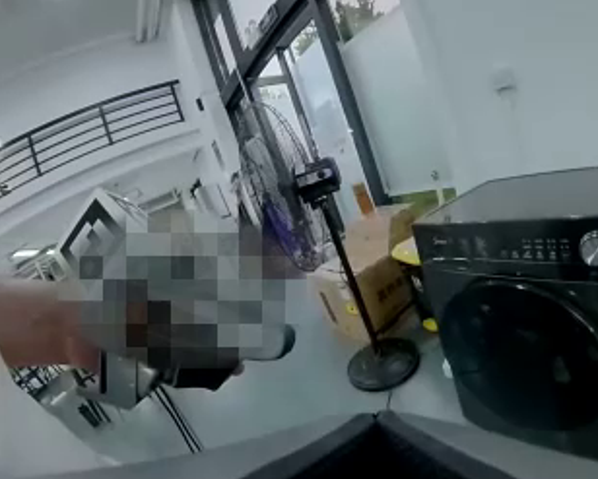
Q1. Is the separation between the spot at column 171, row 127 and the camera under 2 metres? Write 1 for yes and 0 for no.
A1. 0

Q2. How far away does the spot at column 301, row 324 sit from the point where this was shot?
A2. ~2.35 metres.

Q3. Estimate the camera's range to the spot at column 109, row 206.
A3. ~0.21 metres.

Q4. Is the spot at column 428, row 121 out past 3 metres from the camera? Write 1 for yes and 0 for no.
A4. 0

